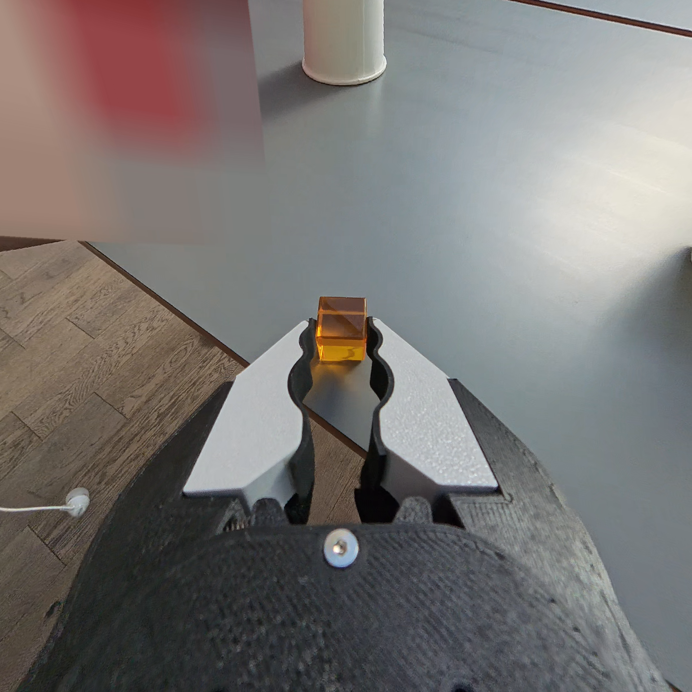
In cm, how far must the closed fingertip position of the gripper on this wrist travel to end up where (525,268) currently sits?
12.5

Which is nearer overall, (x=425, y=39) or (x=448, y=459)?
(x=448, y=459)

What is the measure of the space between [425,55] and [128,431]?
3.592ft

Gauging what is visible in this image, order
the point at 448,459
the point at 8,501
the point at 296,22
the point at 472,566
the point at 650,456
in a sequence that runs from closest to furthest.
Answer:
the point at 472,566 → the point at 448,459 → the point at 650,456 → the point at 296,22 → the point at 8,501

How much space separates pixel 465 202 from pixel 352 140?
11.4 cm

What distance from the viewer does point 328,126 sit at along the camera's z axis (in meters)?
0.259

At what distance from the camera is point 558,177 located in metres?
0.223

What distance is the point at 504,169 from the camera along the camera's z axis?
0.748ft

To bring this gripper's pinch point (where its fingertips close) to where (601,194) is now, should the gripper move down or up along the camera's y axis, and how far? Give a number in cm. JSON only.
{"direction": "up", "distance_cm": 9.8}

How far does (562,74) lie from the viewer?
293mm

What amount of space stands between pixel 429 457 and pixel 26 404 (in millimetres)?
1341

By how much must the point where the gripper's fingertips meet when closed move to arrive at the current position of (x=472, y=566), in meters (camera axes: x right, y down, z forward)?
(0.022, 0.049, -0.105)

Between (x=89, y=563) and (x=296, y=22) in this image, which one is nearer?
(x=89, y=563)

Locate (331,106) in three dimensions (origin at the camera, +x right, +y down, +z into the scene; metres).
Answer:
(-0.014, -0.226, 0.274)

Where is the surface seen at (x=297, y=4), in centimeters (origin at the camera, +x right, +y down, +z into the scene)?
(-6.5, -45.7, 38.9)

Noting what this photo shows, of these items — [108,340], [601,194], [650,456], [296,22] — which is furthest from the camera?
[108,340]

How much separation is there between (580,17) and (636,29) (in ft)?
0.213

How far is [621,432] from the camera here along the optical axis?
0.139 meters

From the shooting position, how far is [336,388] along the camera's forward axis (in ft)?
0.497

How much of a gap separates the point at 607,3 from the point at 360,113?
0.410 metres

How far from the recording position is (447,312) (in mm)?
170

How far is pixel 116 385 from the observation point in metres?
0.943

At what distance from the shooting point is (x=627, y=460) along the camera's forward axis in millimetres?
133

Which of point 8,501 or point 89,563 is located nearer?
point 89,563

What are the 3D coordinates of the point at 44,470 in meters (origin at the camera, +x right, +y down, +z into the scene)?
(-0.863, 0.356, 0.830)

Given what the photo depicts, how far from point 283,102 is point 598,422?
355 mm

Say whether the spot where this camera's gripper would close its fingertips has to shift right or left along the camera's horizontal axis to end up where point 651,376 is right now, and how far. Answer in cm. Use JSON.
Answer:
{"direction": "right", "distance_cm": 16.0}
